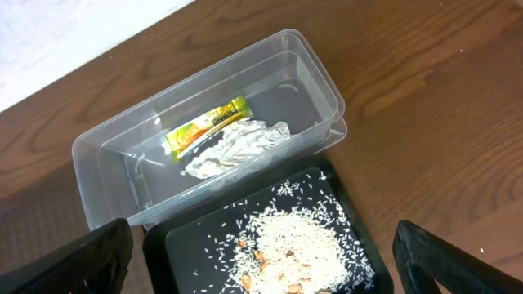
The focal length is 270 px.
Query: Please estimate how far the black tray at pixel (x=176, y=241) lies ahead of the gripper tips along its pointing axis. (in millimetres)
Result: 213 mm
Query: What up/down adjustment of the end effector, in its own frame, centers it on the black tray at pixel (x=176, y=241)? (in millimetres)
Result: down: 209 mm
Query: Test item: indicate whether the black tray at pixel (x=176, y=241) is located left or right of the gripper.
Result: left
